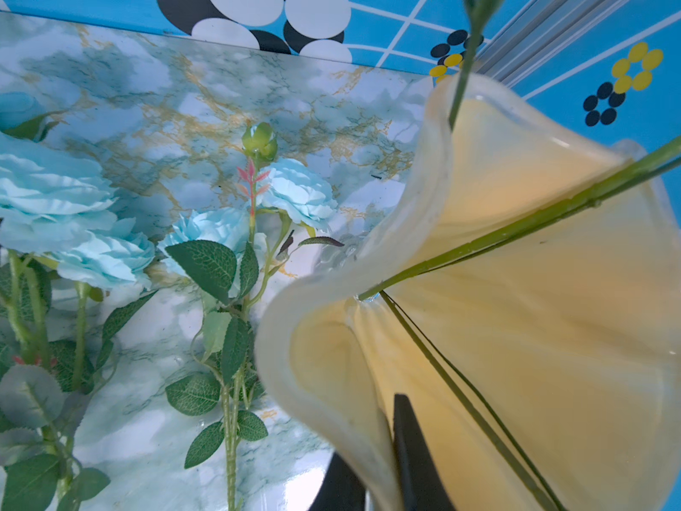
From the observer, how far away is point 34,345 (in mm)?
197

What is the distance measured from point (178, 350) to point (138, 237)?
0.09 m

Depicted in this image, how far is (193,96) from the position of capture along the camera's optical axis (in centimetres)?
26.8

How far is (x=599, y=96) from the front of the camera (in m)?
0.23

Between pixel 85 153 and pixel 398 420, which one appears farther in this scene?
pixel 85 153

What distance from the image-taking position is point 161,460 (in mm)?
248

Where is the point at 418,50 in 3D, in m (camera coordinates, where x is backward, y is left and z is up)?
(-0.307, -0.088, 0.213)

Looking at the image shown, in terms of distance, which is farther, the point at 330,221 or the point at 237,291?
the point at 330,221

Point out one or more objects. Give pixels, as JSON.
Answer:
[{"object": "pale yellow vase", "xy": [522, 265]}]

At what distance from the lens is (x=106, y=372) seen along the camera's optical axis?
24.1cm

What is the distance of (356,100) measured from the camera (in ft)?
1.04

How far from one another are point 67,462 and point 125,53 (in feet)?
0.93

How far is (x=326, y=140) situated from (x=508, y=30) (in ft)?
0.72

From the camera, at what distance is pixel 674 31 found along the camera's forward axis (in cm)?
18.3

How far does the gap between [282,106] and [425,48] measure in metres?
0.17

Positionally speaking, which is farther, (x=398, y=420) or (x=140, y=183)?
(x=140, y=183)

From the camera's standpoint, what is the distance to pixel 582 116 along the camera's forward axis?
0.25m

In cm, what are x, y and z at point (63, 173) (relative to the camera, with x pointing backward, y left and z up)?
(-16.6, 14.3, 4.0)
